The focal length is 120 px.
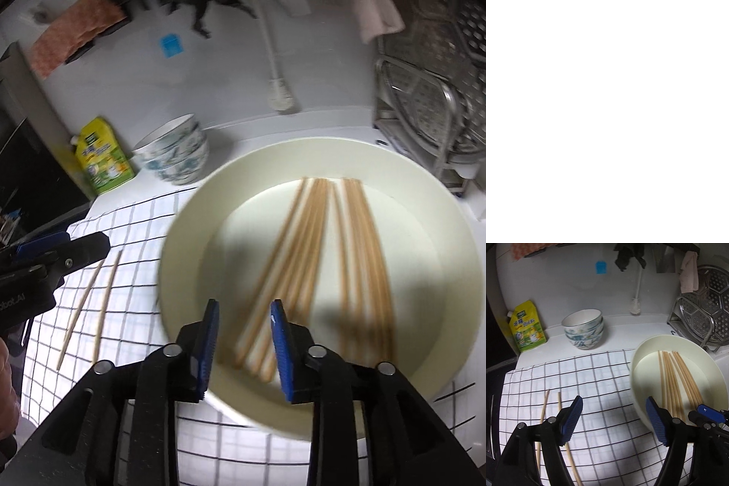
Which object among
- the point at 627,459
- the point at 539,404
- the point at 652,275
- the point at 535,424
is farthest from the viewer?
the point at 652,275

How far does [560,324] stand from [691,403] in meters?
0.482

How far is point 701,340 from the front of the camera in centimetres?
30.3

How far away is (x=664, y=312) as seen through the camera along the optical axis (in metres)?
0.438

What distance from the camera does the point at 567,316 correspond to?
315 mm

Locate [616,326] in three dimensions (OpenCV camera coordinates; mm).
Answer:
(34, -147, 432)

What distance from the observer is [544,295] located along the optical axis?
28.2 cm

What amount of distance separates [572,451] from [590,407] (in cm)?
11.0

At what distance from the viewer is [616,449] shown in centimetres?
18.7

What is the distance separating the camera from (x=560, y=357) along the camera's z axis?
338 mm

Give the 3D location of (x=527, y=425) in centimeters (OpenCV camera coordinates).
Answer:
(-20.3, 14.8, 20.4)

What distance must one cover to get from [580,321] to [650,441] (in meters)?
0.376

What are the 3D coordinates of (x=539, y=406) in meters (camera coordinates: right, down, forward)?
(-0.173, 0.104, 0.238)

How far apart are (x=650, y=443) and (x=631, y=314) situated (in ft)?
1.421

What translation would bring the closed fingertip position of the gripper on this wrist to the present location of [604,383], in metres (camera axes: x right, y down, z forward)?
(-0.015, 0.008, 0.153)

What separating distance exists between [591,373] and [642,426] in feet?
0.595

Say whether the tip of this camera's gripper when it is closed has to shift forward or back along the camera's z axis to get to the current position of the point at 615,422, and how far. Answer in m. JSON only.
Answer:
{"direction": "forward", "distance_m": 0.095}

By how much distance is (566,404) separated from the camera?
0.808ft

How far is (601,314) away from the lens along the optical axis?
285mm

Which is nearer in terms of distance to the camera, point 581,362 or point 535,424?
point 535,424

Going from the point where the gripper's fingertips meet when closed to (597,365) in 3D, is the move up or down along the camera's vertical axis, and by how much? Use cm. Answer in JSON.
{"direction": "up", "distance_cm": 3.7}

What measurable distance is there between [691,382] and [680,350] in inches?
4.38

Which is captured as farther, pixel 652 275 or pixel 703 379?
pixel 652 275

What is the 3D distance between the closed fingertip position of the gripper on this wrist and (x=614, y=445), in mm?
142

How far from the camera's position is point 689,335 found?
395 mm

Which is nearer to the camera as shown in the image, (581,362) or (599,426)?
(599,426)

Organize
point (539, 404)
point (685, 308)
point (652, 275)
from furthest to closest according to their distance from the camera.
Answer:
point (685, 308) > point (652, 275) > point (539, 404)
